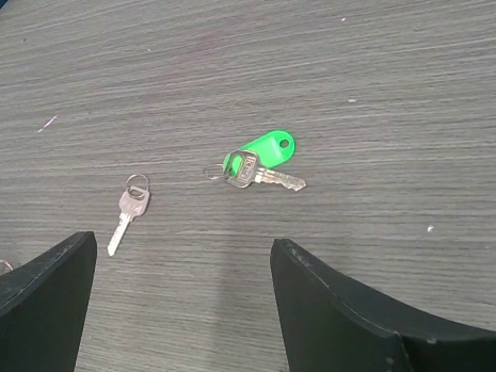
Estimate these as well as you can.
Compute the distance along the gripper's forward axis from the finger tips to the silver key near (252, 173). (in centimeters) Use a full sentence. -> The remaining forward travel before the fingers are even with the silver key near (252, 173) is 10.1 centimeters.
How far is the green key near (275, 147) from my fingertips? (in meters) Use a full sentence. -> Measured from the fingertips, the green key near (275, 147) is 0.139 meters away.
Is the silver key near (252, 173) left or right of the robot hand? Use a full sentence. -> Relative to my fingers, the silver key near (252, 173) is on my right.
